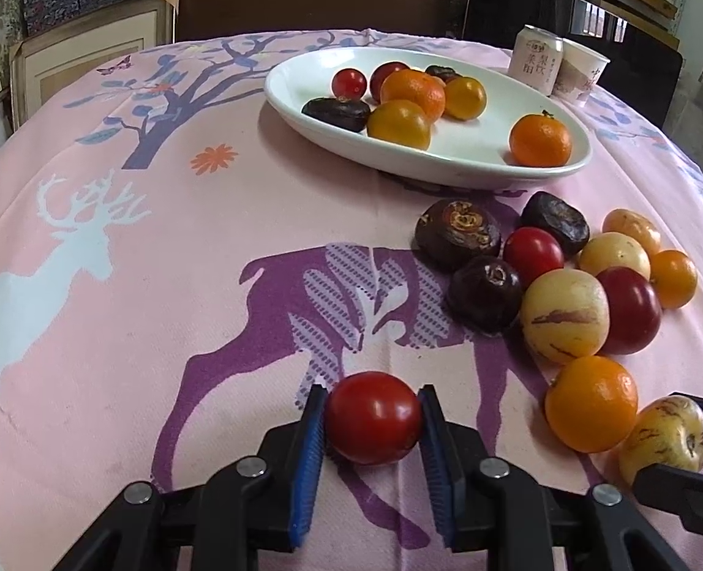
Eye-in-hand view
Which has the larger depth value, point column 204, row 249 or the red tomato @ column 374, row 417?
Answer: Point column 204, row 249
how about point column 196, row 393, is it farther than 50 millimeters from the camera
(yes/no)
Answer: Yes
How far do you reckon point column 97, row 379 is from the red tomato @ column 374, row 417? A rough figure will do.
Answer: 110 millimeters
